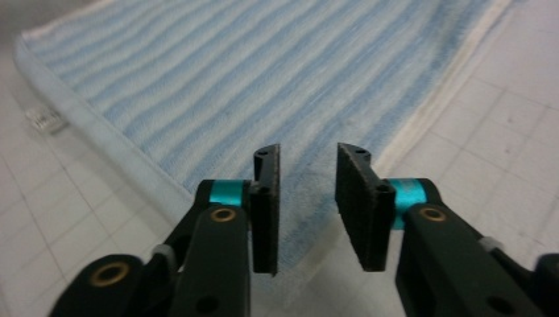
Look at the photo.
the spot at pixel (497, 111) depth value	0.14 m.
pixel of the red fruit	Not in view.
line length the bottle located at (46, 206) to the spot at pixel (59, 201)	No bottle visible.
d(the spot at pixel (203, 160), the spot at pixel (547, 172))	0.16 m.
